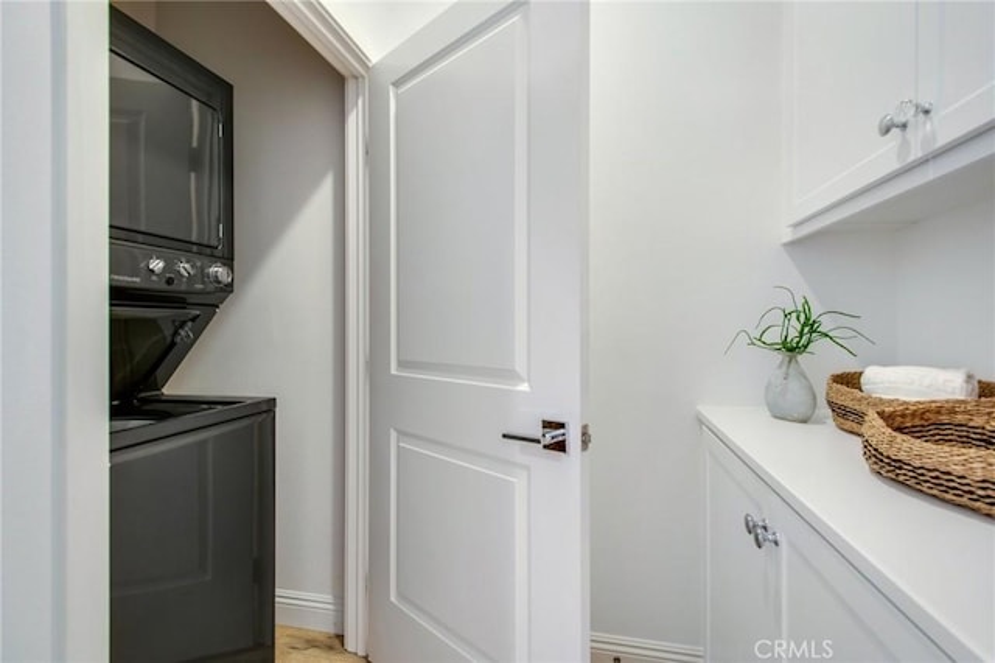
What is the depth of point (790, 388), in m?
1.329
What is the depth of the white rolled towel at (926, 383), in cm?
103.2
